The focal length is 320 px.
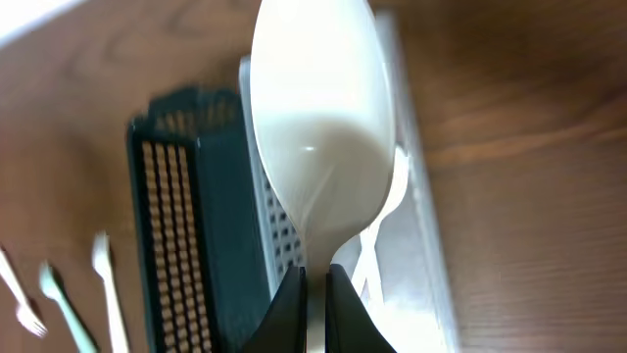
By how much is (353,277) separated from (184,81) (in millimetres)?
304

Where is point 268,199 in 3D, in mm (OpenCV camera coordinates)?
(-33, 20, 256)

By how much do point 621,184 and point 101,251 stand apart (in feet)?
1.806

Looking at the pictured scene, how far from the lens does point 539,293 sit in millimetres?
259

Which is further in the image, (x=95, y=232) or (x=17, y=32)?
(x=17, y=32)

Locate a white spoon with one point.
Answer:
(315, 117)

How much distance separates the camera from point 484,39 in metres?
0.282

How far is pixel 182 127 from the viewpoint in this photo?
1.068ft

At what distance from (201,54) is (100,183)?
0.228 meters

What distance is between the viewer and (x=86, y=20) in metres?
0.458

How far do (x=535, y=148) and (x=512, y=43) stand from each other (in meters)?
0.094

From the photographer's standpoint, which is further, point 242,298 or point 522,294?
point 242,298

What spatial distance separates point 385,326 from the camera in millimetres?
298

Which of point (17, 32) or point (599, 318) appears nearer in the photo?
point (599, 318)

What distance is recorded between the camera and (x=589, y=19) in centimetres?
25.7

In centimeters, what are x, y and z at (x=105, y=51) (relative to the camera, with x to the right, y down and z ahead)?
(-28.9, -17.4, 44.3)

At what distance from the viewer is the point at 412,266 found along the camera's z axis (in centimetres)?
29.3

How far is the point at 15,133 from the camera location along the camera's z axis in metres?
0.503
